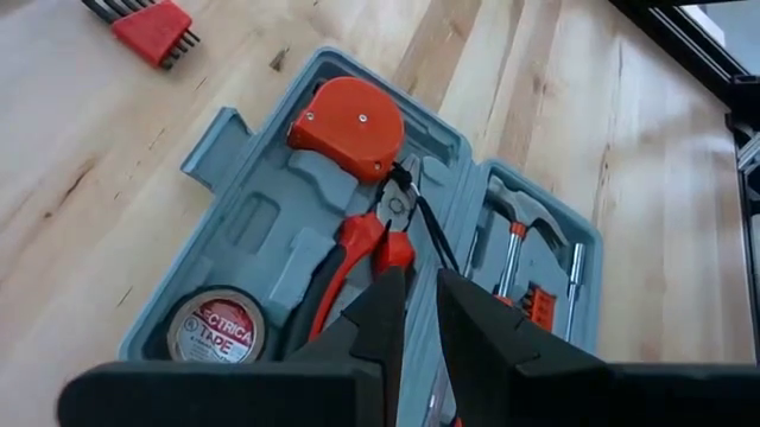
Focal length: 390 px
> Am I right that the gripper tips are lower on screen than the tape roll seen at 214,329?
No
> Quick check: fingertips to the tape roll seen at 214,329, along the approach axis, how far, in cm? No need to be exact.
5cm
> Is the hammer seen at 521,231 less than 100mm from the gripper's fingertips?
No
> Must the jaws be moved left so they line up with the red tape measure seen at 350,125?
Yes
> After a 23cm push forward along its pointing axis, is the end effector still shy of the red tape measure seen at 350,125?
No
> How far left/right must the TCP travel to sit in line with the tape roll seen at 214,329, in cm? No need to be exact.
Left: 9cm
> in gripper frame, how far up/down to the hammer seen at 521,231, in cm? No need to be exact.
Down: 5cm
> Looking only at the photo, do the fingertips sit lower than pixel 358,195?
Yes
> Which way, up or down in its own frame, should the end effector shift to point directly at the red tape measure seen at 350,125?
Up
